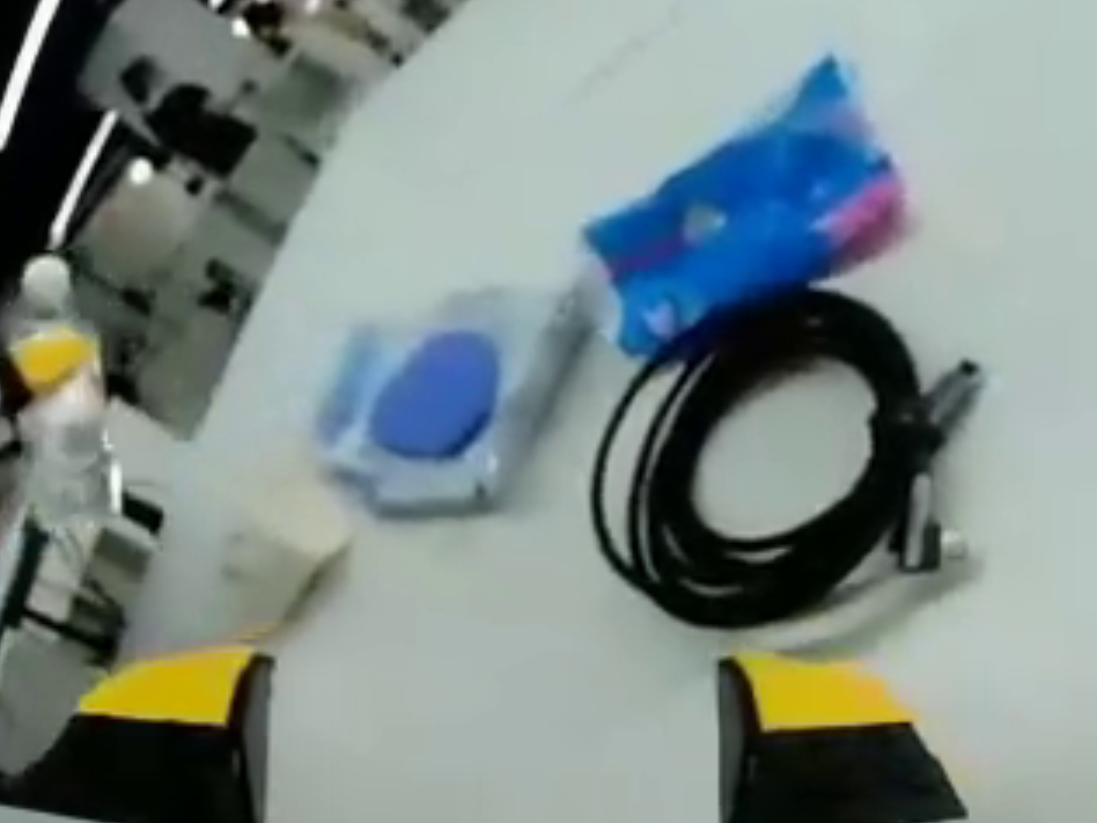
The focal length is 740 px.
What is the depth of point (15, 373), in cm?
35.1
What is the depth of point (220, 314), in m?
4.664
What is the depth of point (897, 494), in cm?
15.5
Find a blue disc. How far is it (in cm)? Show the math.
Pixel: (435, 401)
Opposite edges: (397, 453), (488, 339)
Span in the image = √((488 - 397)² + (453 - 339)²) = 146 px
Physical span ≈ 7.7 cm
Distance = focal length · physical span / span in the image = 740 · 7.7 / 146 = 39.0 cm
